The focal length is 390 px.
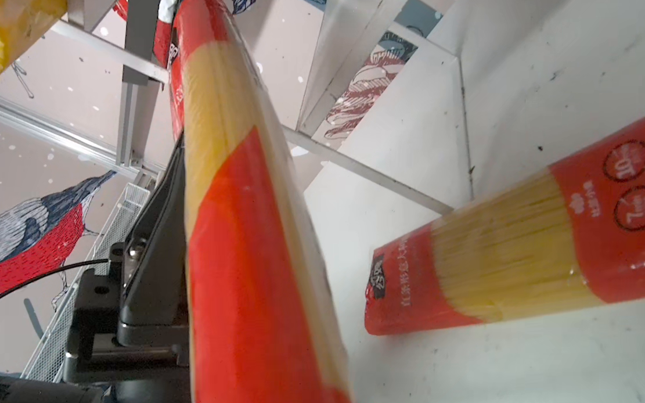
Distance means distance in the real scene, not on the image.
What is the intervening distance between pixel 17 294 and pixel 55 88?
1.337ft

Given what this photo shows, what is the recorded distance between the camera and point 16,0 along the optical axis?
0.173 m

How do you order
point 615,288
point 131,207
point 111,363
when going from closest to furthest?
point 111,363, point 615,288, point 131,207

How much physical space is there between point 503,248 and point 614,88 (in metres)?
0.118

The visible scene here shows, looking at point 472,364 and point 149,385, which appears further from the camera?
point 472,364

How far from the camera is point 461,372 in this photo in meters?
0.296

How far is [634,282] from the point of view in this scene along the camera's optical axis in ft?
0.652

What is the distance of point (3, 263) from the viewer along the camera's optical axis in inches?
28.71

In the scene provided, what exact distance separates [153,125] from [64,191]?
0.250m

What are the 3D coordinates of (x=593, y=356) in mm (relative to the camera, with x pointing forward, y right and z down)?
(223, 137, 73)

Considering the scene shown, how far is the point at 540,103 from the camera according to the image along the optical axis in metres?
0.318

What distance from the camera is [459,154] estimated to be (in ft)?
1.282

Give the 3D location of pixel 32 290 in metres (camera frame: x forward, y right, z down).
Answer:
(0.735, -0.581, 0.165)

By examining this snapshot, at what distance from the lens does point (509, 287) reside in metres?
0.256

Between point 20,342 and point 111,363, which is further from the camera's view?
point 20,342

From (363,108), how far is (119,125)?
1.665ft

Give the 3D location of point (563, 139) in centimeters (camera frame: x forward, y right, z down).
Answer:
(28.7, 16.4, -4.2)

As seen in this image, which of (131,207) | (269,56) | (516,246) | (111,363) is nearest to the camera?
(111,363)

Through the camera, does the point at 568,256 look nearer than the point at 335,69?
Yes

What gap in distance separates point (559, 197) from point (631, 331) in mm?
68

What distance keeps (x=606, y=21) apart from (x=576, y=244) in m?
0.167

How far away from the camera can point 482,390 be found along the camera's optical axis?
0.906 ft

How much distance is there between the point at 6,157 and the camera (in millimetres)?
808
